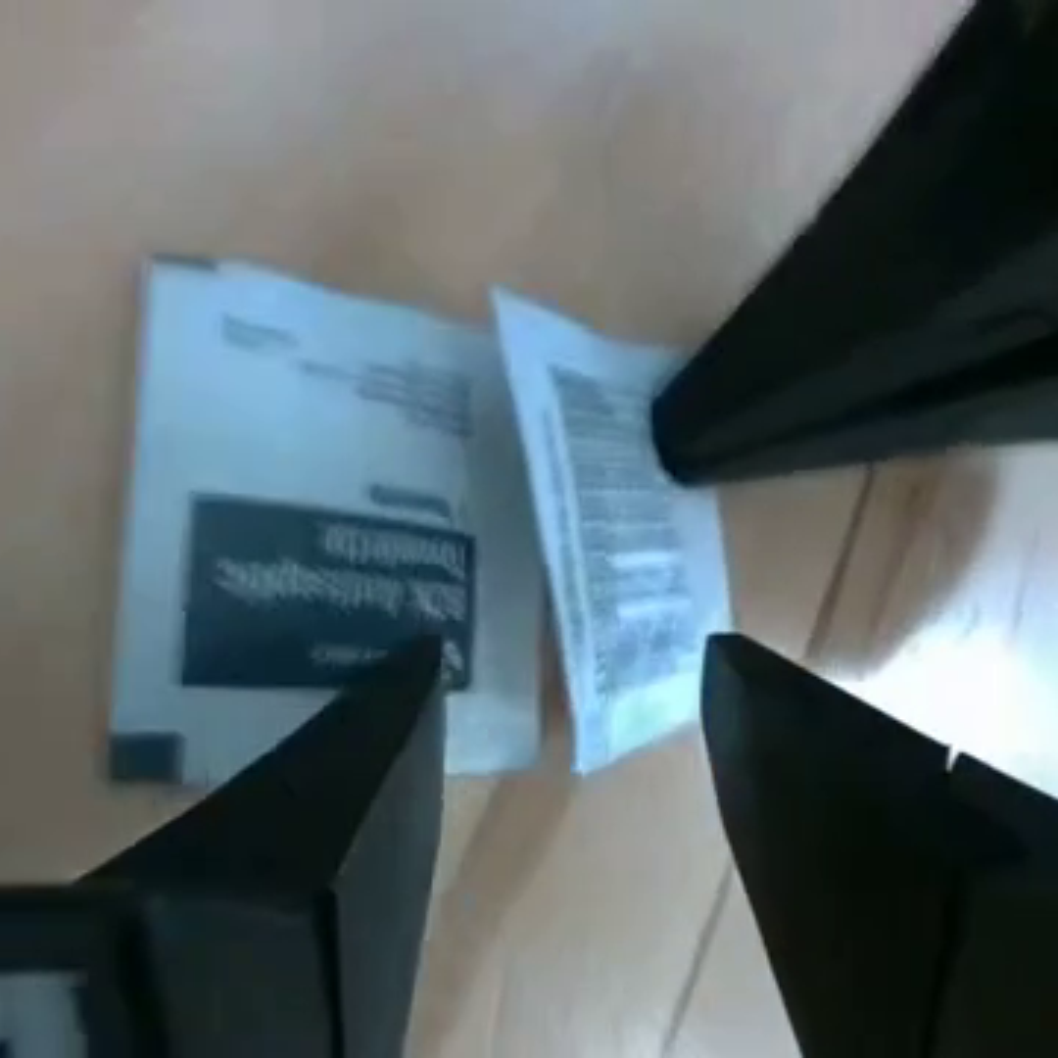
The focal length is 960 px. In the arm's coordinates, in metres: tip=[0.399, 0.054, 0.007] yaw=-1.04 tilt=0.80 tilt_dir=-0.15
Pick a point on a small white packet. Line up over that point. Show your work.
Small white packet: pixel (624, 527)
Going straight down, the gripper lands at: (556, 694)
Gap right in the picture ≈ 0.012 m
Gap up in the picture ≈ 0.023 m
Picture right, in the arm's axes = (cos(yaw), sin(yaw)) = (cos(-1.04), sin(-1.04)) = (0.506, -0.862)
Picture up, in the arm's axes = (-sin(yaw), cos(yaw)) = (0.862, 0.506)
Move = gap right × picture right + gap up × picture up = 0.012 × (0.506, -0.862) + 0.023 × (0.862, 0.506) = (0.026, 0.001) m
New position = tip + move = (0.399, 0.054) + (0.026, 0.001) = (0.425, 0.055) m
Length of the move = √(0.026² + 0.001²) = 0.026 m
Lined up already (within 0.02 m)? 0.026 ≥ 0.02, so no
